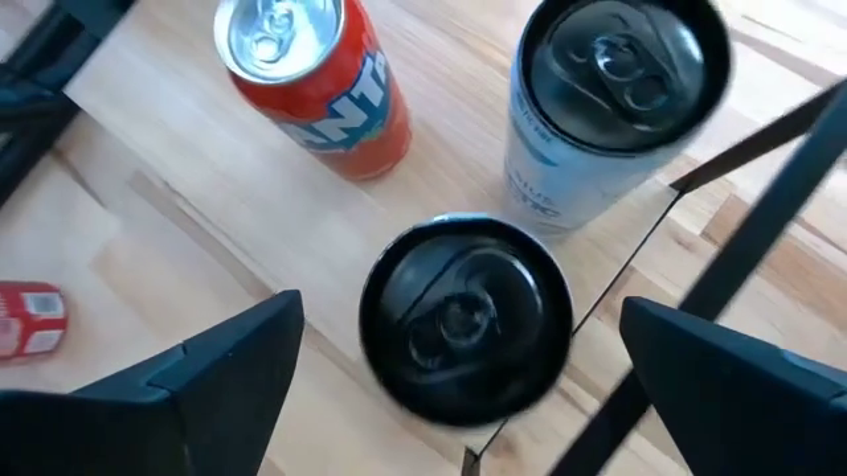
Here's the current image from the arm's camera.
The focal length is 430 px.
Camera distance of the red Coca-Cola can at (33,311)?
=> 32.4 centimeters
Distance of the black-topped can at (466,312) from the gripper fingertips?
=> 0.4 centimeters
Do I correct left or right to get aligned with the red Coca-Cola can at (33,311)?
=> left
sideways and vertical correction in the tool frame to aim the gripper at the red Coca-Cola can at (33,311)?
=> left by 31.2 centimeters / down by 10.9 centimeters
